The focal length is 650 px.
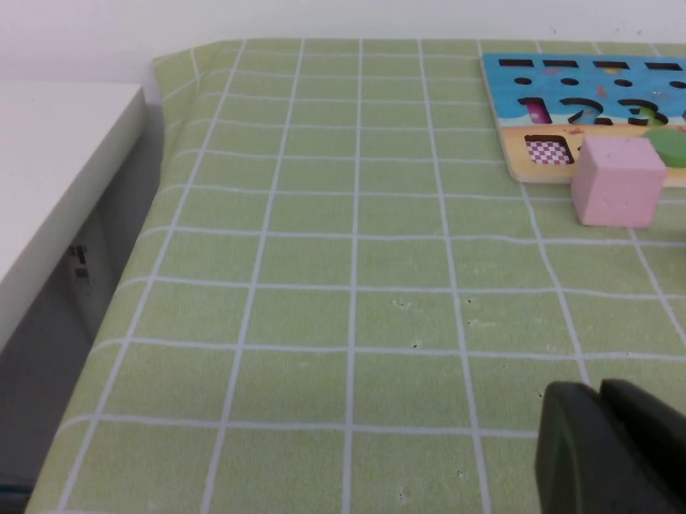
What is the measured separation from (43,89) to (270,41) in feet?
0.642

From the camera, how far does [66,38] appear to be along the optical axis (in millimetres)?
571

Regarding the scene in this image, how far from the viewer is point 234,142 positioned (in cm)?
44.0

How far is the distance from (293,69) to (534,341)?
1.087 feet

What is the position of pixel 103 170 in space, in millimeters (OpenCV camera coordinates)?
(-181, -69, 491)

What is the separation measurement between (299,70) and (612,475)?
491 mm

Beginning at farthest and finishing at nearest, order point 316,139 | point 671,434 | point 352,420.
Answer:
point 316,139 → point 352,420 → point 671,434

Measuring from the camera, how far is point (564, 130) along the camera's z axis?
43.0 cm

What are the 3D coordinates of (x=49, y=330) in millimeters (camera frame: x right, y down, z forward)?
(-278, 63, 618)

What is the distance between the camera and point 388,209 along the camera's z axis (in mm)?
381

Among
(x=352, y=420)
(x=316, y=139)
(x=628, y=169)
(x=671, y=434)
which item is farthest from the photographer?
(x=316, y=139)

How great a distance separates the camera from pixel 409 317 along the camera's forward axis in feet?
1.012

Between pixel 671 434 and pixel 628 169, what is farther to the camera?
pixel 628 169

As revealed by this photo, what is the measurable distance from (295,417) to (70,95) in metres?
0.405

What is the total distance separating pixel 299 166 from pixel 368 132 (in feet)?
0.214

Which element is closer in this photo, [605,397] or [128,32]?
[605,397]

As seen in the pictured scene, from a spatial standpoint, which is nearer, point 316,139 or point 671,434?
point 671,434

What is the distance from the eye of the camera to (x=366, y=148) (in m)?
0.438

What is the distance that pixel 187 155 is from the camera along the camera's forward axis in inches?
16.74

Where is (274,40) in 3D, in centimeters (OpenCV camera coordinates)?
(-6.1, -19.4, 57.0)

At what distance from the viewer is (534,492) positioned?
0.238 meters

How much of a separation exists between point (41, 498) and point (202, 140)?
0.267 metres

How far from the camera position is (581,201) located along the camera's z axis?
1.208 feet
